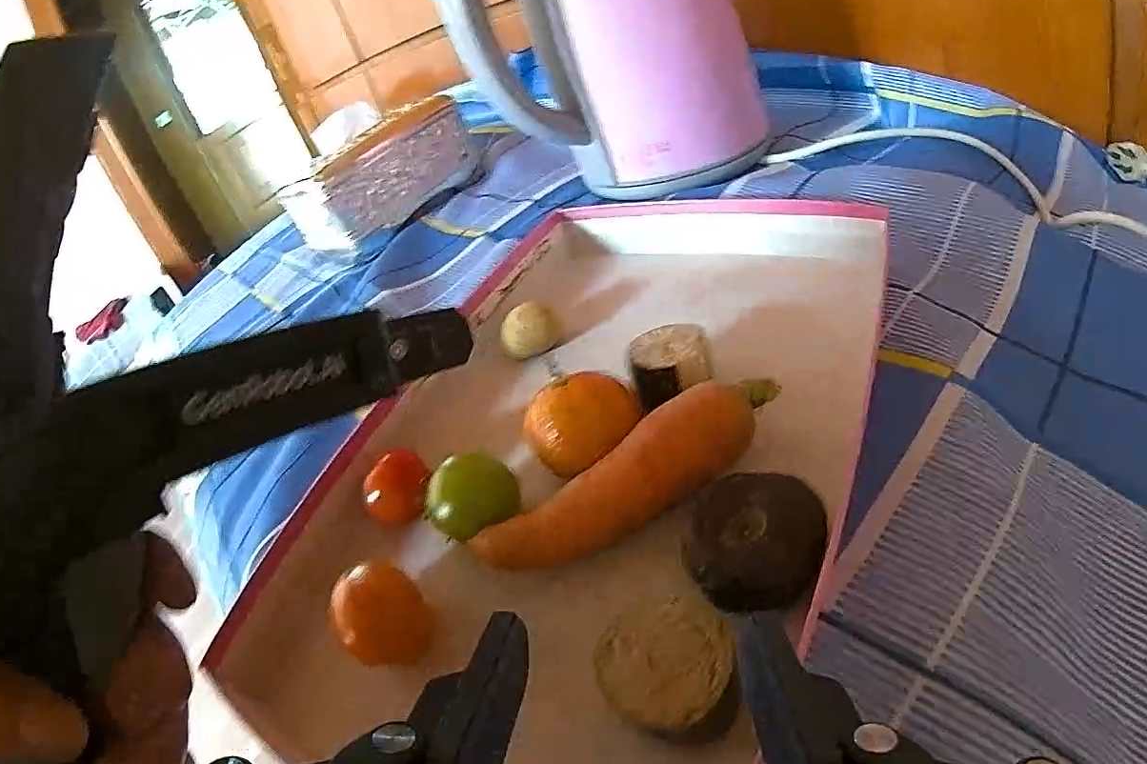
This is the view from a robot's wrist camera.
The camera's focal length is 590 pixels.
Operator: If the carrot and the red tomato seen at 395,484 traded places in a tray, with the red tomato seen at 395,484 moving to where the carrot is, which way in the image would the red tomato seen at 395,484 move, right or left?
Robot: Right
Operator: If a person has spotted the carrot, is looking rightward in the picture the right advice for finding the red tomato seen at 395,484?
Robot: No
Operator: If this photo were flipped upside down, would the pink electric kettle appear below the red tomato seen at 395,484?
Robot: Yes
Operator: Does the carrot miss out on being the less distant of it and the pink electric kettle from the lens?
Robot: No
